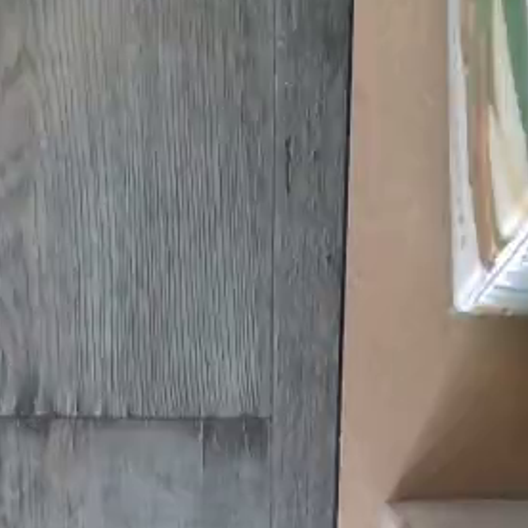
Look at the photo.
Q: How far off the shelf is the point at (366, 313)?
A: It's 0.000m up.
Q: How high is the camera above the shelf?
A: The camera is at 0.304m.
